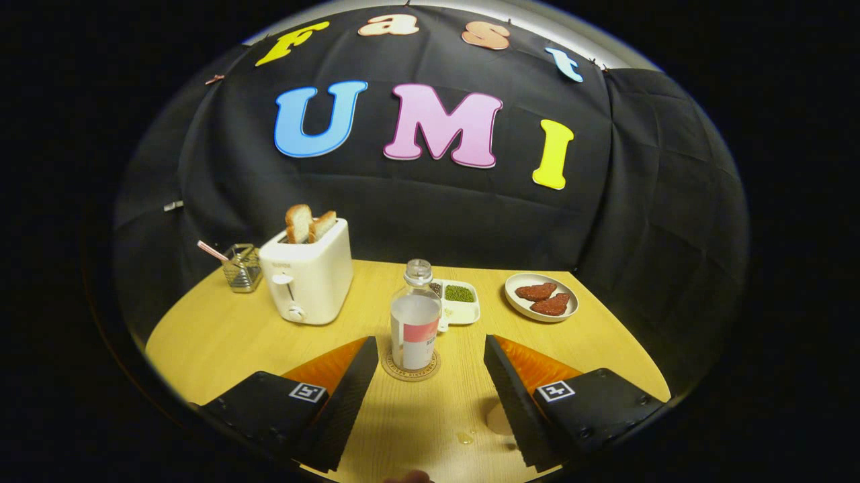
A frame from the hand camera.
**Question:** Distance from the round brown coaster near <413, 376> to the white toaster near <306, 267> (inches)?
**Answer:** 9.3

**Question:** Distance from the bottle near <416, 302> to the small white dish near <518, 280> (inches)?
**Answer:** 15.8

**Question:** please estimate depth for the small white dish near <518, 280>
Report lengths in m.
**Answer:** 0.540

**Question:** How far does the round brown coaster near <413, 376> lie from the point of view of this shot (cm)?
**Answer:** 26.0

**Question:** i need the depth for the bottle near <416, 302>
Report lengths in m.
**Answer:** 0.216

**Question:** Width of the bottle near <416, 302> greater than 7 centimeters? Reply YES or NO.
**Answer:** NO

